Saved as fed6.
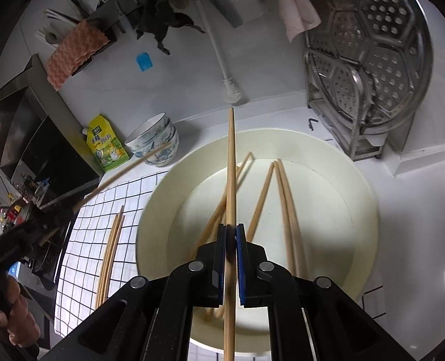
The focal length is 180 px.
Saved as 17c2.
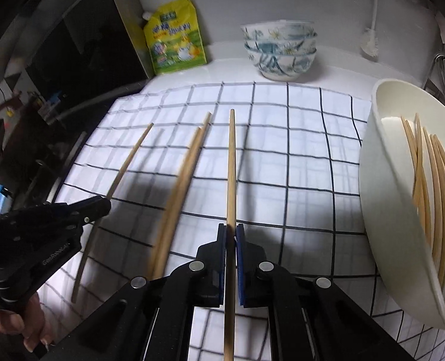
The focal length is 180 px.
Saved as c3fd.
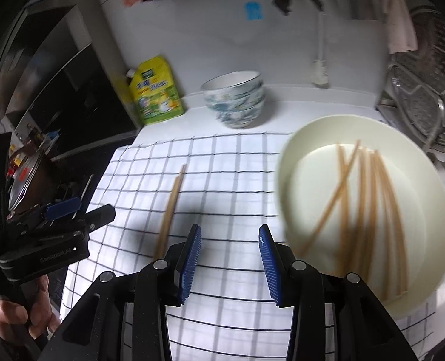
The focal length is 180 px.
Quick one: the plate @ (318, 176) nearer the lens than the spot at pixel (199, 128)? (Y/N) Y
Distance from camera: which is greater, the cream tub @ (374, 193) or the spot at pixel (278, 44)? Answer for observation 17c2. The spot at pixel (278, 44) lies farther out.
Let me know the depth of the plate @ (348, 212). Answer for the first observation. Roughly 7.8 inches.
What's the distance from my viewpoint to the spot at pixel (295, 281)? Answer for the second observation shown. The depth is 2.5 inches.
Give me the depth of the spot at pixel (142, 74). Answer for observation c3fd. Around 15.5 inches.
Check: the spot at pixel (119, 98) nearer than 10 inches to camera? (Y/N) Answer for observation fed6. N
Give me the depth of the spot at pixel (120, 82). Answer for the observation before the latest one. It's 13.8 inches away.
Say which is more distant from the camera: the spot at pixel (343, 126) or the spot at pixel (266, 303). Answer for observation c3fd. It would be the spot at pixel (343, 126).
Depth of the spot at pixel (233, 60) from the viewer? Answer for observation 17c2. That's 13.3 inches.
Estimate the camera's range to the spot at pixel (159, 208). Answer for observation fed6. Roughly 10.4 inches.
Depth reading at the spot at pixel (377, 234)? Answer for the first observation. The depth is 4.8 inches.
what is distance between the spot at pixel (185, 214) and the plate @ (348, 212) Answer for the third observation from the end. Approximately 9.5 inches.
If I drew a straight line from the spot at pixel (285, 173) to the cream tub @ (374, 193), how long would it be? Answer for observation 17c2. 3.5 inches or so.
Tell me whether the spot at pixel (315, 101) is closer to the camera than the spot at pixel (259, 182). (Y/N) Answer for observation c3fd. N
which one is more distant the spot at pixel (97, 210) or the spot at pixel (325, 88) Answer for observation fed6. The more distant is the spot at pixel (97, 210).
